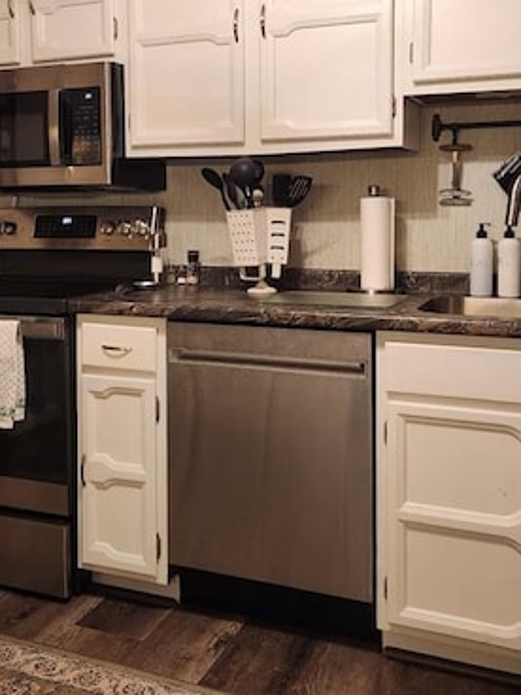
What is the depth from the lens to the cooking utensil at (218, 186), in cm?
255.5
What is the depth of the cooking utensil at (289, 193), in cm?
257.8
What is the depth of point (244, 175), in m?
2.39
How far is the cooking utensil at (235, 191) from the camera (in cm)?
254.8
